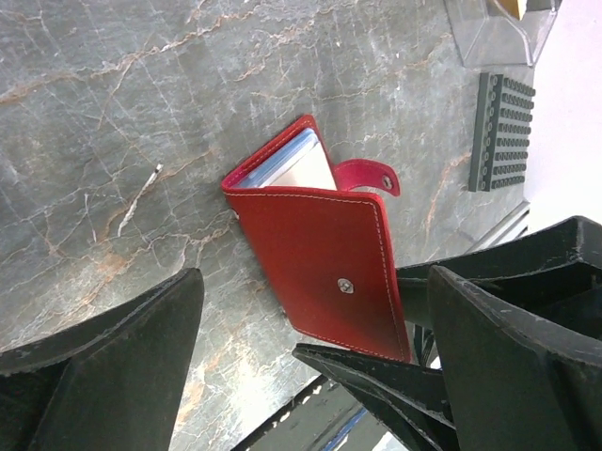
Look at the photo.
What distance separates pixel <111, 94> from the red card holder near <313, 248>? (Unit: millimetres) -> 105
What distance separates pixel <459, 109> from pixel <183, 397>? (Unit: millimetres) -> 352
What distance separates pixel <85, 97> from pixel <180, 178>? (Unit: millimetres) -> 50
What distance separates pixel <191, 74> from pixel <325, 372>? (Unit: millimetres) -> 149
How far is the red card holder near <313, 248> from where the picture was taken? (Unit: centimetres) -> 19.1
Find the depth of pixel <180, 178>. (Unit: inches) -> 7.4
